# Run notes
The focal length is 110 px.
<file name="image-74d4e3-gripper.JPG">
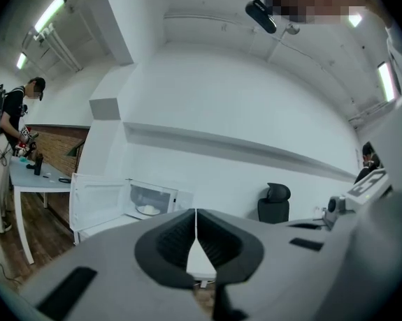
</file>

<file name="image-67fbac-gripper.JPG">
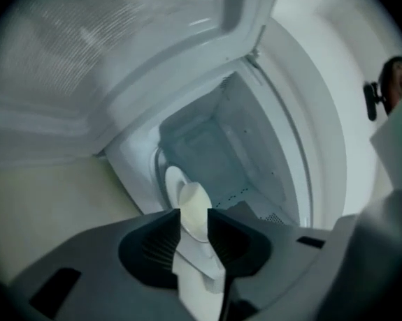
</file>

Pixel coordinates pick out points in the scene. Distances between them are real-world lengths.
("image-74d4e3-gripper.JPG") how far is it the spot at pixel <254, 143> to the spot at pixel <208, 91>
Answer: I get 0.658 metres.
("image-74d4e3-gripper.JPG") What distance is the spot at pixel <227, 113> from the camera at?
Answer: Depth: 0.869 metres.
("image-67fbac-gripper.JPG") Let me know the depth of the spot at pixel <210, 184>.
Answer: It's 0.378 metres away.
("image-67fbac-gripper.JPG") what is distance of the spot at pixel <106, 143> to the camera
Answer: Maybe 0.096 metres.
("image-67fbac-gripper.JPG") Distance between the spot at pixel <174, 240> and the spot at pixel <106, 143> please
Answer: Around 0.130 metres, point to point.
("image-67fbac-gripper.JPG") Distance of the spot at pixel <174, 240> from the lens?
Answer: Estimated at 0.093 metres.
